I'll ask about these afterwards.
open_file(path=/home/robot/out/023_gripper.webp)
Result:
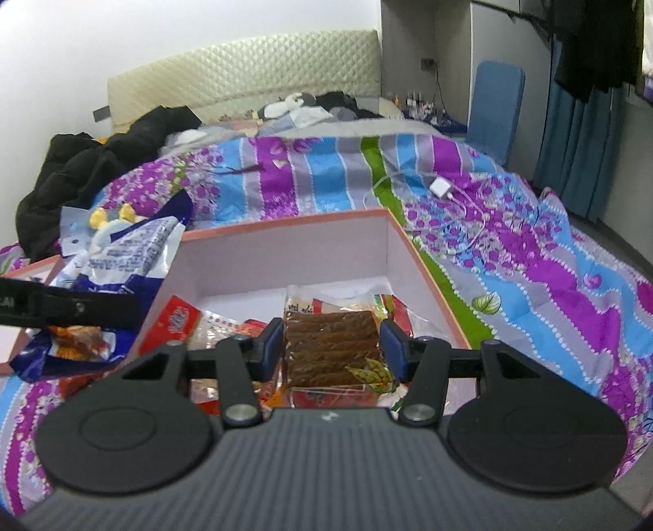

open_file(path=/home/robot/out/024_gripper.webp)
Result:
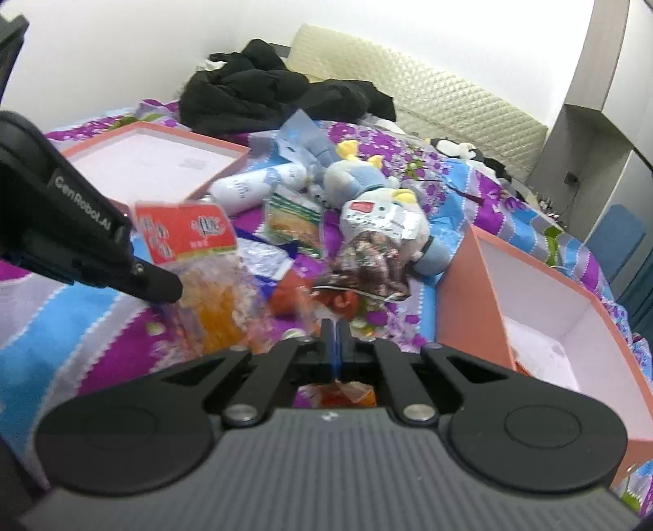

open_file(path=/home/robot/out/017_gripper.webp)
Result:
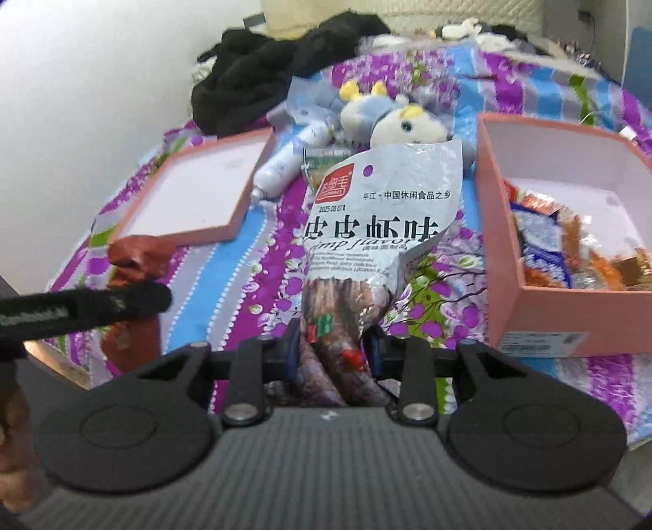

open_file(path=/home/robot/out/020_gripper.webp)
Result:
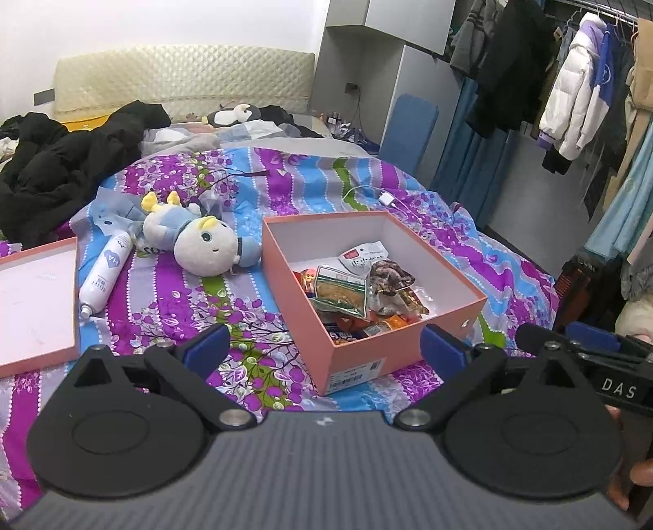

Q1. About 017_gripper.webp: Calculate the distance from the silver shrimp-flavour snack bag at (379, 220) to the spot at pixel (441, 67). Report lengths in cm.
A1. About 70.7 cm

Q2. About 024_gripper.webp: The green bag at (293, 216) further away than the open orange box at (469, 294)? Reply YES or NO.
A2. YES

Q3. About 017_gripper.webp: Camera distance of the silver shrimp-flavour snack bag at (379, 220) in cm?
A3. About 13.6 cm

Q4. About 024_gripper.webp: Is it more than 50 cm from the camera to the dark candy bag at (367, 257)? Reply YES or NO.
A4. NO

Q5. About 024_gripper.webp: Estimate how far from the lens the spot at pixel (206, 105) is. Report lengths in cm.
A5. About 67.1 cm

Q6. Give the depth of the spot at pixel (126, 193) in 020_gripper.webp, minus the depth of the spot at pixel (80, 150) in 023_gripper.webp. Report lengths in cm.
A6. -22.9 cm

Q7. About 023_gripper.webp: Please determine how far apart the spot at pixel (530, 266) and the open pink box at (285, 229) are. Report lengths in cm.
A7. About 41.3 cm

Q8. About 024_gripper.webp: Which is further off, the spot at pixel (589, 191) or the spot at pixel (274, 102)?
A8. The spot at pixel (589, 191)

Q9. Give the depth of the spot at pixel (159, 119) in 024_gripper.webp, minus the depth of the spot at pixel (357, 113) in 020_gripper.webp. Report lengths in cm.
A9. -157.7 cm

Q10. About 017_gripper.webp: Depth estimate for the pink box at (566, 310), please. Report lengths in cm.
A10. About 18.3 cm

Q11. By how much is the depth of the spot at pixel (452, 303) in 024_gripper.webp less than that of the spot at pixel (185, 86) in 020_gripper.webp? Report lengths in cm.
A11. 122.4 cm

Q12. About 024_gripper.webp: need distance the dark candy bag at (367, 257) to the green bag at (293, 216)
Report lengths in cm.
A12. About 18.5 cm

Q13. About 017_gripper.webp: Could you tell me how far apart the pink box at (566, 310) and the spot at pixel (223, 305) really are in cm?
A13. About 37.8 cm

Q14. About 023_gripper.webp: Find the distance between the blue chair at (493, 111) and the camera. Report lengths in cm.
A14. About 133.2 cm

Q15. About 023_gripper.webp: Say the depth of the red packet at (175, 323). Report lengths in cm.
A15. About 31.5 cm

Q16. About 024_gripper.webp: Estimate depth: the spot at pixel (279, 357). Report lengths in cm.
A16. About 8.5 cm

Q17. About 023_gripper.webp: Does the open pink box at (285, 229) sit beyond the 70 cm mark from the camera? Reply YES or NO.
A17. NO

